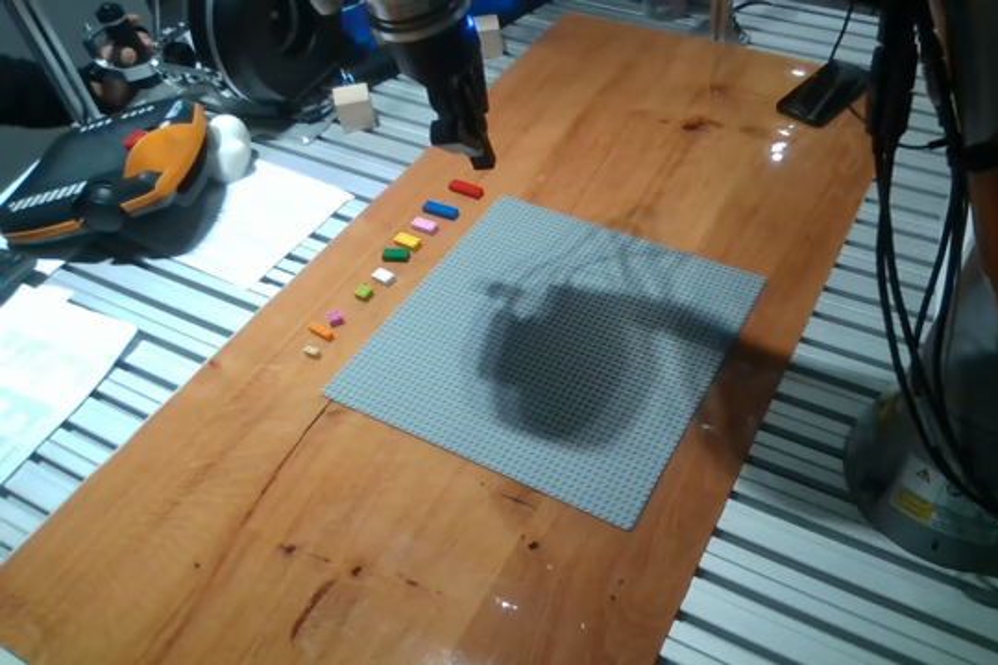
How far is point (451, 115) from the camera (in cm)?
76.5
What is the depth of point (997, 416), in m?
0.662
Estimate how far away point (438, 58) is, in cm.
70.9
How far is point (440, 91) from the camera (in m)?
0.734
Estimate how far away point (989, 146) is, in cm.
49.7
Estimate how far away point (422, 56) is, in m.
0.706
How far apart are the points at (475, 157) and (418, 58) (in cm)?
13.2
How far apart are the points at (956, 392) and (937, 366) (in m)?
0.026
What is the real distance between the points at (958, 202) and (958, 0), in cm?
12.3
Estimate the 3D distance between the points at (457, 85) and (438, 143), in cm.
5.4
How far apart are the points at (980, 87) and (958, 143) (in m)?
0.039
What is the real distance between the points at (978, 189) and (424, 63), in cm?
44.6
